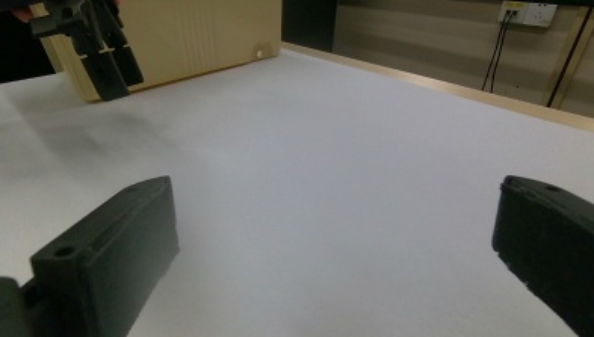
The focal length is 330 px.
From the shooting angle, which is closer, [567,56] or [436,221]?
[436,221]

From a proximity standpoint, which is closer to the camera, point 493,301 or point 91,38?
point 493,301

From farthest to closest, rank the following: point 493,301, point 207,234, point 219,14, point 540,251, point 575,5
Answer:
point 575,5 → point 219,14 → point 207,234 → point 493,301 → point 540,251

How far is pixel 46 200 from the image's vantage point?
0.856 ft

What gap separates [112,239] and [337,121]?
0.32 m

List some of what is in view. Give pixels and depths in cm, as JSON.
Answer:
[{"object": "bin", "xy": [201, 23], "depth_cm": 46.2}, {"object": "wall socket", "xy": [531, 12], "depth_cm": 115.4}]

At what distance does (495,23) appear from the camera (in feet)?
4.14

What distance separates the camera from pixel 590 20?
108.0 centimetres

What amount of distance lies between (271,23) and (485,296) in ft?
1.65

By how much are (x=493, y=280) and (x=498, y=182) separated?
10.6cm

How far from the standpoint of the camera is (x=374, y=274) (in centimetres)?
19.5

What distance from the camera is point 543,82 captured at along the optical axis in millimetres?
1238

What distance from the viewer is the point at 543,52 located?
1.20 metres

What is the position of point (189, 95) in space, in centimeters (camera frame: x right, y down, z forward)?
(-14.2, -9.6, 43.4)

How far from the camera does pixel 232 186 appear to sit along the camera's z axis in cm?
27.1

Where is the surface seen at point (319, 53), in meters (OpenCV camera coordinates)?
(0.042, -0.212, 0.603)

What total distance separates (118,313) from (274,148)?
257 millimetres

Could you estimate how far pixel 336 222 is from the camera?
232 mm
